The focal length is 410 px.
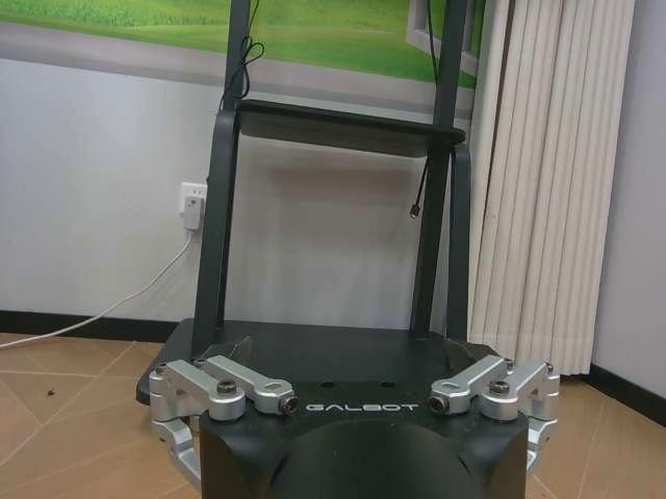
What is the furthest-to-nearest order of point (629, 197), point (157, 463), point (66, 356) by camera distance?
point (629, 197) → point (66, 356) → point (157, 463)

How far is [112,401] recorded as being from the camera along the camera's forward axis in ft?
2.510

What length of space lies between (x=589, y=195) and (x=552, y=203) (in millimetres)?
104

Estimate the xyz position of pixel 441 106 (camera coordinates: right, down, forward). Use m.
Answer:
(0.287, -0.369, 1.019)

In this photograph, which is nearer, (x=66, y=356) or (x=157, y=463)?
(x=157, y=463)

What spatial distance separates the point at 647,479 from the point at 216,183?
36.82 inches

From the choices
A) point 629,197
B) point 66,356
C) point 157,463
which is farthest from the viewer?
point 629,197

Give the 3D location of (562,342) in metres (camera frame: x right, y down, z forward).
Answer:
(0.623, 0.237, 1.072)

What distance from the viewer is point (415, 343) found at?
3.381 feet

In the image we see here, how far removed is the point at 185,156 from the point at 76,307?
49.3 cm

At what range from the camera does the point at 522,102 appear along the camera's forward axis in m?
1.004

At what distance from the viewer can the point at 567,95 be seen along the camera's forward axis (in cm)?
101.6

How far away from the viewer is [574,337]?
1075mm

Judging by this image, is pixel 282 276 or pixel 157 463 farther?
pixel 282 276

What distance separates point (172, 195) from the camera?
1.071 meters

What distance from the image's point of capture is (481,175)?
1026 millimetres

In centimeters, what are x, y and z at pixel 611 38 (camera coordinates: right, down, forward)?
(71.3, -53.9, 101.3)

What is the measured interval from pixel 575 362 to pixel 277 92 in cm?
107.5

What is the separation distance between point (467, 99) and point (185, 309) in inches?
38.30

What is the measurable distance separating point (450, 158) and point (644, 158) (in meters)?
0.478

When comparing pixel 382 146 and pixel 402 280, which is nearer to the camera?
pixel 382 146

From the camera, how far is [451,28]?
99.7 centimetres

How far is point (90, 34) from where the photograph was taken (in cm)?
100.9
